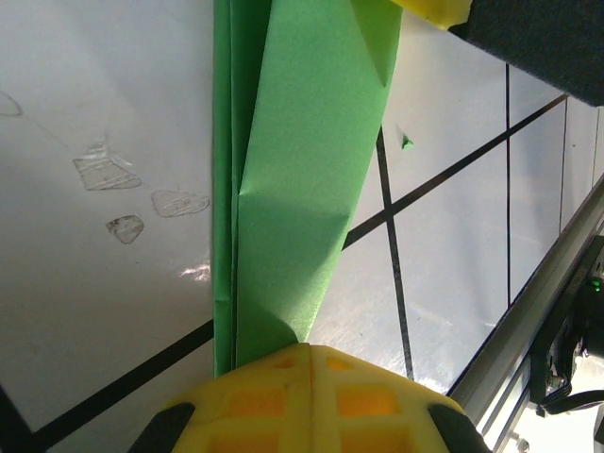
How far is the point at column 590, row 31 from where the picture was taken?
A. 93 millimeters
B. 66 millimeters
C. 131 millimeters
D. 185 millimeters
B. 66 millimeters
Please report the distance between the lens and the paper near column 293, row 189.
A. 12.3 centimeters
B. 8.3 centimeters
B. 8.3 centimeters
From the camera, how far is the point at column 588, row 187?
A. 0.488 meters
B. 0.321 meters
B. 0.321 meters
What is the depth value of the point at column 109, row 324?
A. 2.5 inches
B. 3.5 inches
A. 2.5 inches
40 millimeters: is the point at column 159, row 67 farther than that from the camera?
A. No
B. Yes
B. Yes
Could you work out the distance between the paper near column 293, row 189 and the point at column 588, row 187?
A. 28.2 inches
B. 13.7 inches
B. 13.7 inches
